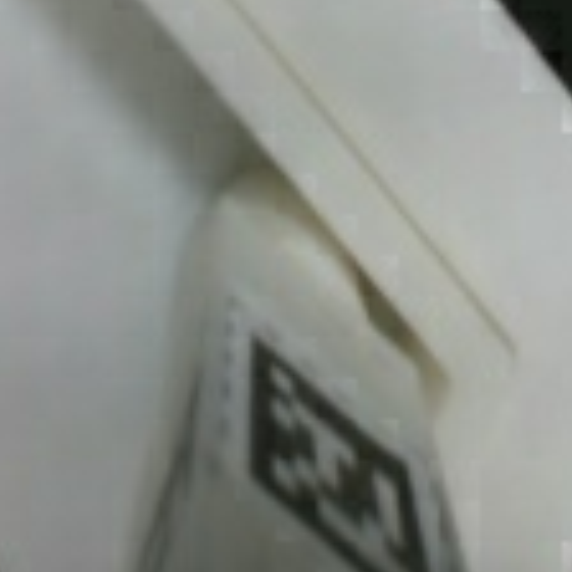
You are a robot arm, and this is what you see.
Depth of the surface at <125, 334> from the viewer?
That's 5.6 in.

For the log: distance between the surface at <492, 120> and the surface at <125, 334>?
roughly 2.6 in

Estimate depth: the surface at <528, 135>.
The surface at <528, 135> sits about 4.4 in away.

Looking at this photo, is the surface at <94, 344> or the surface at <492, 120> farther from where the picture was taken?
It's the surface at <94, 344>.

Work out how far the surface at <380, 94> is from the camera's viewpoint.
Looks like 4.3 in.

